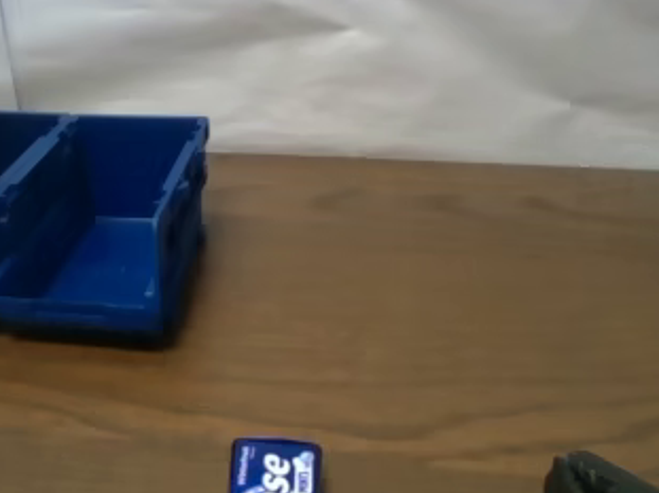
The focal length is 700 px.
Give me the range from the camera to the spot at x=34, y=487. 291 mm
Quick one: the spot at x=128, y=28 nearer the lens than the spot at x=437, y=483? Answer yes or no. no
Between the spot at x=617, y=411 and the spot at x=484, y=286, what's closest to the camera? the spot at x=617, y=411
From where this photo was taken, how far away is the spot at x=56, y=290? 413 mm
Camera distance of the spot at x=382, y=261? 480 mm
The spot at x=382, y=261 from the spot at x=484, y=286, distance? 67 mm
